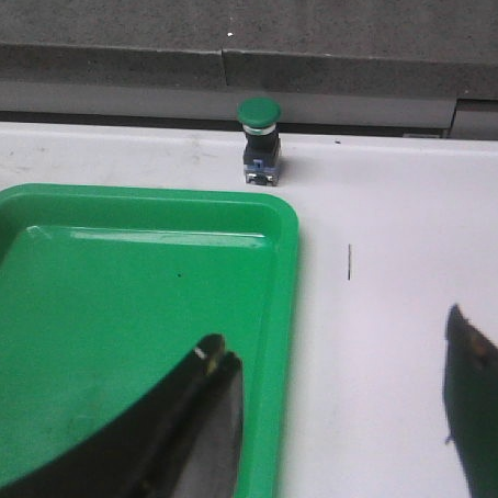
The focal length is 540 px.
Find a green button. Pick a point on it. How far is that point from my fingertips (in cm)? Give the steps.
Where the fingertips would meet: at (342, 370), depth ~ 11.7 cm
Green button: at (258, 113), depth ~ 46.5 cm
Forward = object depth - fingertip depth = 46.5 - 11.7 = 34.8 cm
Right of the fingertips ~ -6.4 cm
Down from the fingertips ~ -12.5 cm
Total distance = sqrt(forward**2 + right**2 + down**2) = sqrt(34.8**2 + (-6.4)**2 + (-12.5)**2) = 37.5 cm
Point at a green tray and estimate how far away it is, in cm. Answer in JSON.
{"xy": [106, 279], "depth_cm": 43.1}
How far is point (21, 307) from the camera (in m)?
0.41
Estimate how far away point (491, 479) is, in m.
0.09
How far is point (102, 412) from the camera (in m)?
0.36
